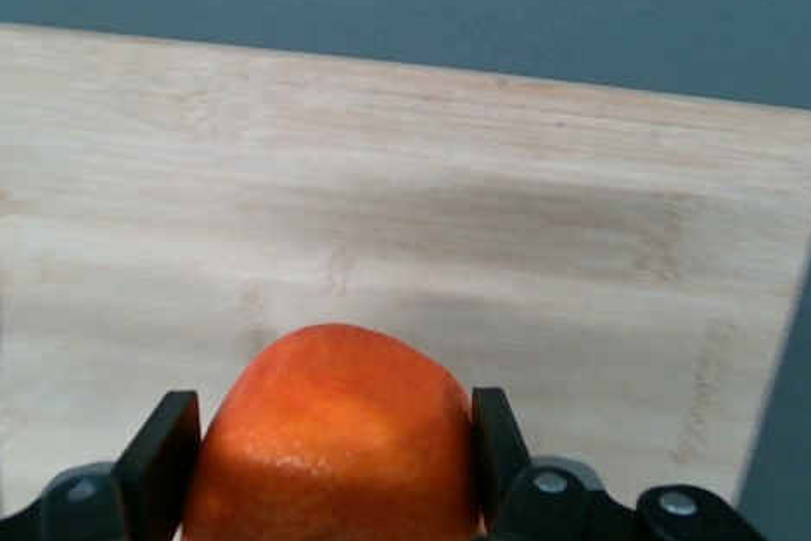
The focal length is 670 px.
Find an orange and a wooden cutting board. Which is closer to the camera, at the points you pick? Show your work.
Orange: at (332, 493), depth ≈ 12.4 cm
Wooden cutting board: at (590, 248), depth ≈ 26.0 cm
Depths: 12.4 < 26.0
Closer to the camera: orange
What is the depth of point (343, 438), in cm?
12.9
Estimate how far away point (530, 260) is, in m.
0.263
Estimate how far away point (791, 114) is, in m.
0.245
